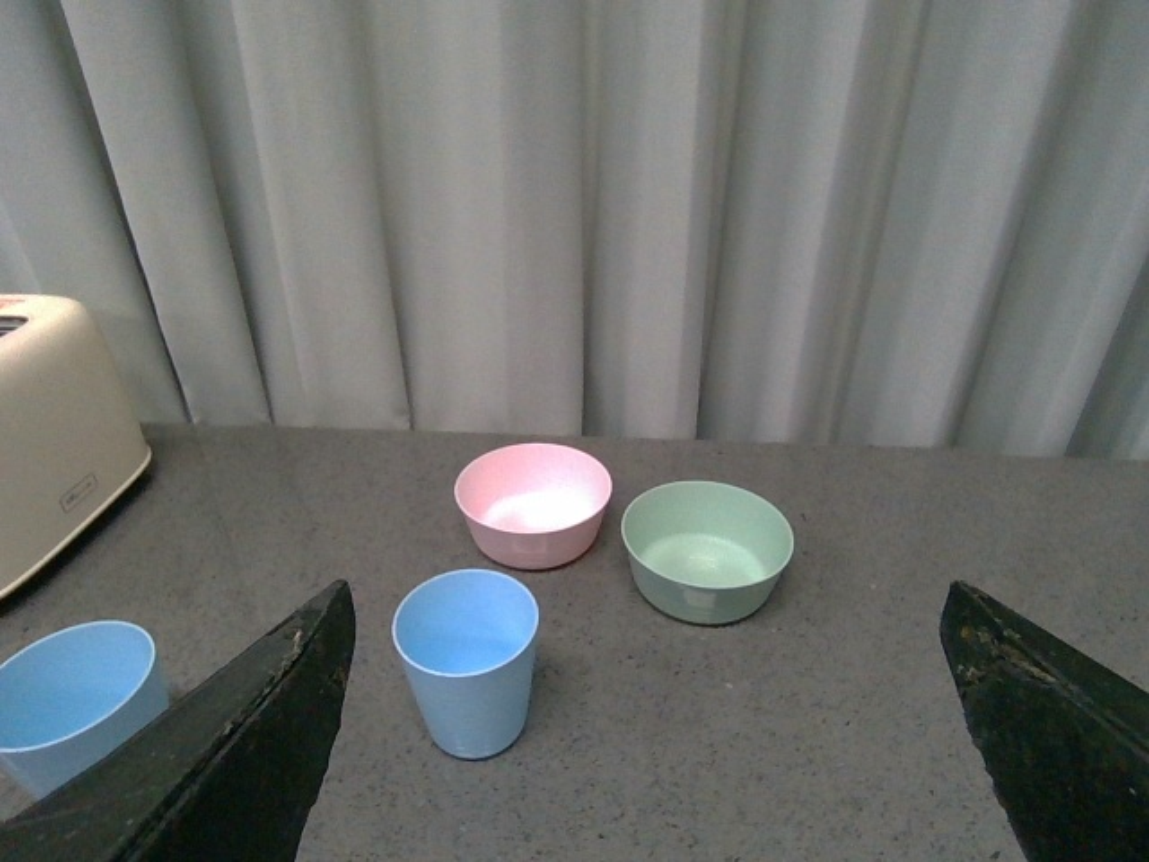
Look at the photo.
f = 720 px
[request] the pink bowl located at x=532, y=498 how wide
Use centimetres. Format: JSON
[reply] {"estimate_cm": 11.1}
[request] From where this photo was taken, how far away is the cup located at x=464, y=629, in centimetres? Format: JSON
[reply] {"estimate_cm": 41.4}
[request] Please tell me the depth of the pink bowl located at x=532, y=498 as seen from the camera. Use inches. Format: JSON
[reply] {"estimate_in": 23.6}
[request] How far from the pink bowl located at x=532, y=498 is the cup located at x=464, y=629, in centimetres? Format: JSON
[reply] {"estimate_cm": 19.8}
